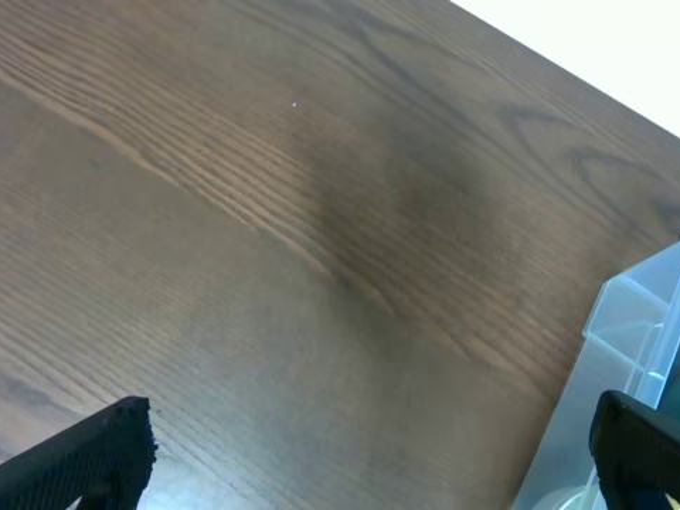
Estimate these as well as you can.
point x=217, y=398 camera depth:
14.2 inches
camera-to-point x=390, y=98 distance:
18.3 inches
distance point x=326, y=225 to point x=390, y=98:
6.1 inches
